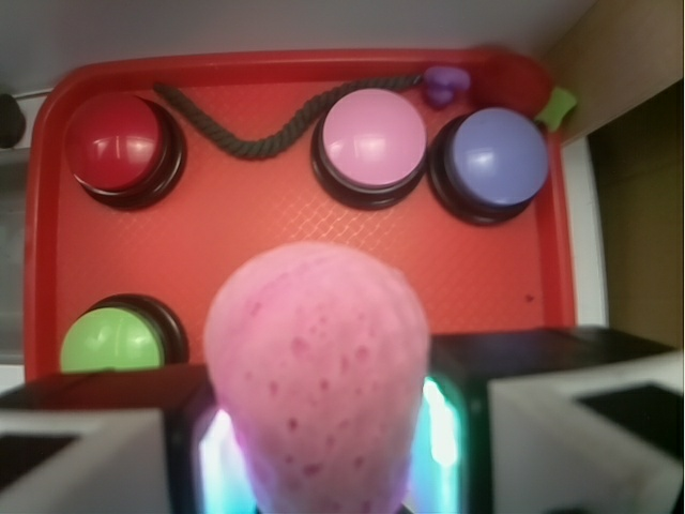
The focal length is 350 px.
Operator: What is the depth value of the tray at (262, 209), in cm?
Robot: The camera is separated from the tray at (262, 209) by 26.3 cm.
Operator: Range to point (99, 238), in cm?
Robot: Seen from the camera, point (99, 238) lies at a depth of 25.9 cm.
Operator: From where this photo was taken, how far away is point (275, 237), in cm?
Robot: Point (275, 237) lies at roughly 26.2 cm from the camera.
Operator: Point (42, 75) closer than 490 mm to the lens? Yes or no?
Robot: yes
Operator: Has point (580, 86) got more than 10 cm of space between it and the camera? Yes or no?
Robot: yes
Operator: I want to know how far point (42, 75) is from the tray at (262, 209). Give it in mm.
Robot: The distance separating point (42, 75) and the tray at (262, 209) is roughly 213 mm.
